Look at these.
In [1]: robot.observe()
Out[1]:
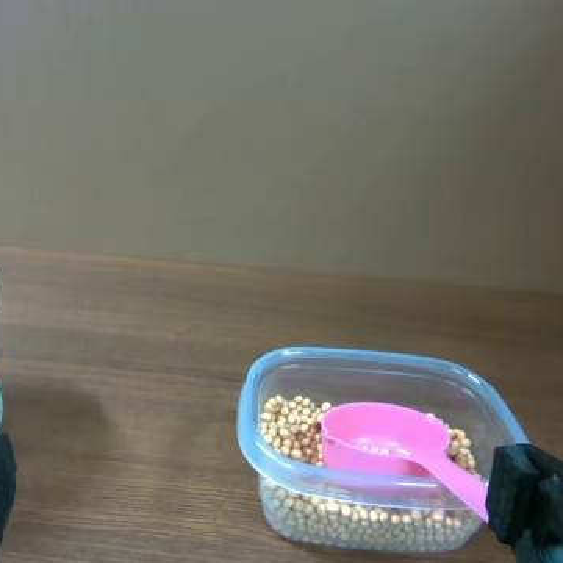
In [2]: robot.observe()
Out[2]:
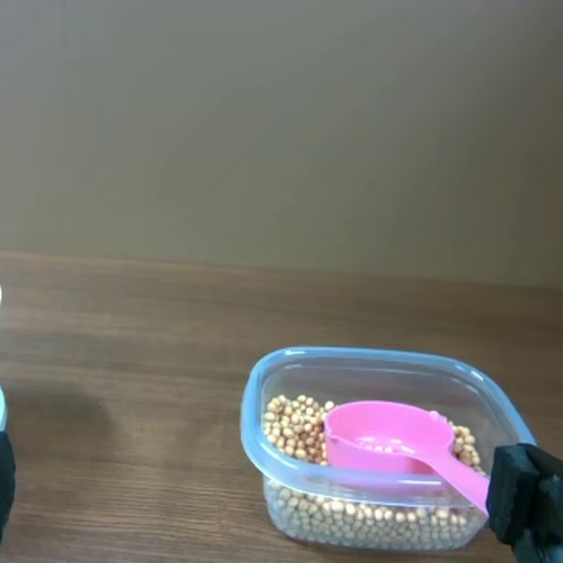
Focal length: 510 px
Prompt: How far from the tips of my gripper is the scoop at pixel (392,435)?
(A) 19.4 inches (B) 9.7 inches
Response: B

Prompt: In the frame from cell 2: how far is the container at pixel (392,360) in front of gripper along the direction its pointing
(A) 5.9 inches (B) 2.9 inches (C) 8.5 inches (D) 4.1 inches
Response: C

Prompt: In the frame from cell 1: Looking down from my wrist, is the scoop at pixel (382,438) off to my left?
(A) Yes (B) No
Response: B

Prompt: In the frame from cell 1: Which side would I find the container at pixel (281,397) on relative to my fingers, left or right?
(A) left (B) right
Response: B

